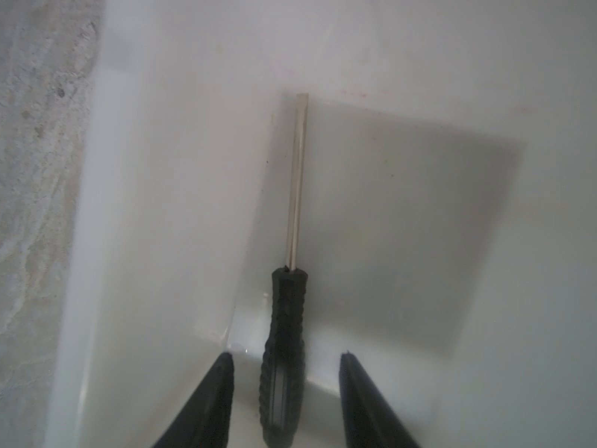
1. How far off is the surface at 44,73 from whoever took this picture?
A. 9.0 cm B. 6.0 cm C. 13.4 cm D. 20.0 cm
C.
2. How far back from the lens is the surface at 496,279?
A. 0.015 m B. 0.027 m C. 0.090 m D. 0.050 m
C.
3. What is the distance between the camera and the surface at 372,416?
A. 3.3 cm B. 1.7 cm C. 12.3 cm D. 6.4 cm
D.
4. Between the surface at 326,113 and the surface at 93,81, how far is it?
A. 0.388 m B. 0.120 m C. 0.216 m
B.
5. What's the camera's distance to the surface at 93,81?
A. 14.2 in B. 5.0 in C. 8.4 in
B.
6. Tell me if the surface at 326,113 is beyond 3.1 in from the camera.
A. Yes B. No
A.
